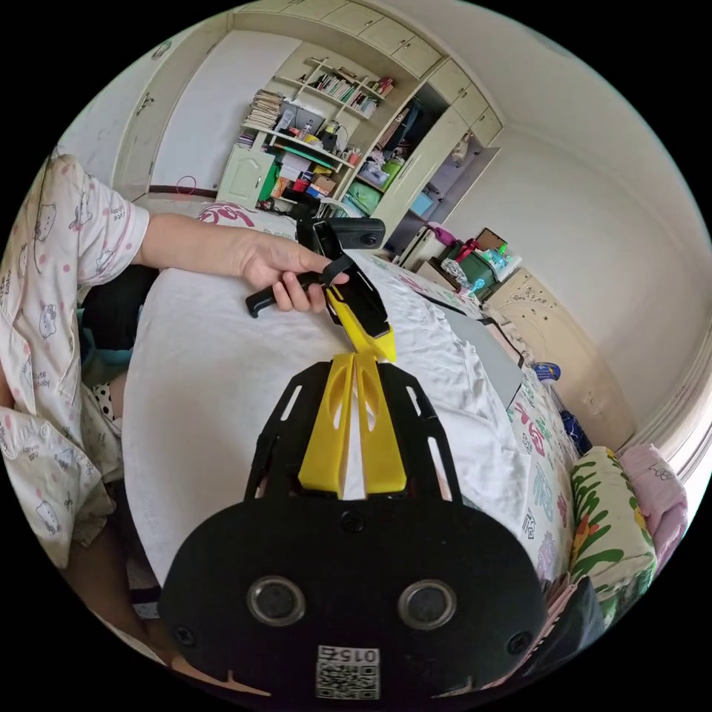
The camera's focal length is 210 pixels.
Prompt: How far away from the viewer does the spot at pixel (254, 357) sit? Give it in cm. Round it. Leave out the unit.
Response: 27

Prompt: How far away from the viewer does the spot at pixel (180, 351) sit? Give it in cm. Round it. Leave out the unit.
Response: 22

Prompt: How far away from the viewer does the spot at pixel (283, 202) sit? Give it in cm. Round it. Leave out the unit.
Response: 271

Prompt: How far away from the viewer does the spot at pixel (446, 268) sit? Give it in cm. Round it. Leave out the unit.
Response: 236

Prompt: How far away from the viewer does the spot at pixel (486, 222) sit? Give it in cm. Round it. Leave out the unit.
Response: 248

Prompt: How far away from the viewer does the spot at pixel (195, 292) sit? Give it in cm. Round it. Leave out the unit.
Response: 28

